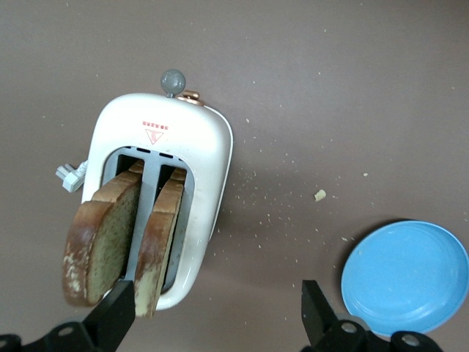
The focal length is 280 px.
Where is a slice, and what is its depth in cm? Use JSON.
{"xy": [154, 254], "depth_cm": 20.5}
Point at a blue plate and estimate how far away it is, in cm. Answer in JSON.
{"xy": [406, 274], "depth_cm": 45.2}
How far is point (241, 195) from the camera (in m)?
0.434
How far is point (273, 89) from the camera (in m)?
0.403
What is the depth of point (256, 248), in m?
0.451
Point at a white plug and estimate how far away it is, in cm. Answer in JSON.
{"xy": [74, 177], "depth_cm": 40.2}
